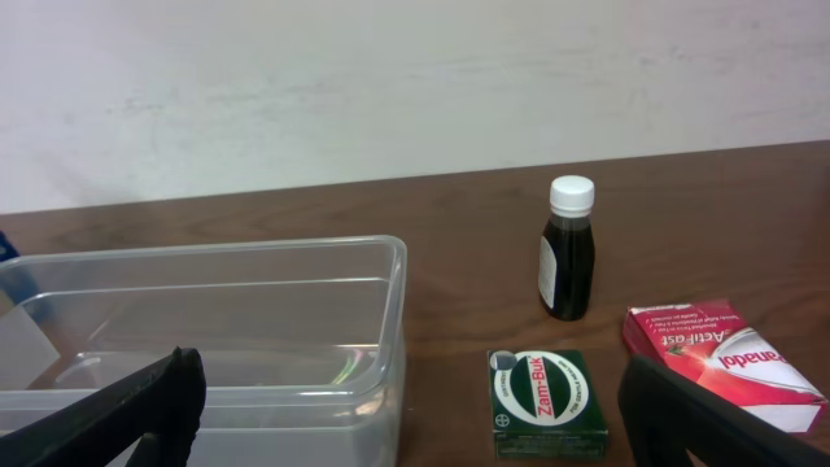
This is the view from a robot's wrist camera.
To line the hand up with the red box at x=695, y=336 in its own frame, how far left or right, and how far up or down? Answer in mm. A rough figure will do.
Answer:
right 181 and down 101
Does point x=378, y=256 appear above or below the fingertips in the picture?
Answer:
Above.
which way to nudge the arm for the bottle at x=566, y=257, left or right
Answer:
right
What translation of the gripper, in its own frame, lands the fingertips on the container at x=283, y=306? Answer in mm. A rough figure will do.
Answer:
left 102, down 121 and forward 205
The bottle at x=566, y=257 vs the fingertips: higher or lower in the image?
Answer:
Higher.
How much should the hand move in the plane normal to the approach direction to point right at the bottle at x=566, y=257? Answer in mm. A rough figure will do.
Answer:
right 113 and down 75
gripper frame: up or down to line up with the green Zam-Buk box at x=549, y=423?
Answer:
down
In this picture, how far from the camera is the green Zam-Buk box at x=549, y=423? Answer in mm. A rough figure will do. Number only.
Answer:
237
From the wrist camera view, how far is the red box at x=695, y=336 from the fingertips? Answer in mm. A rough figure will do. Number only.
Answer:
253
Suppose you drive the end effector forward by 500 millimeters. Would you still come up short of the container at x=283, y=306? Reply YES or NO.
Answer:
NO.
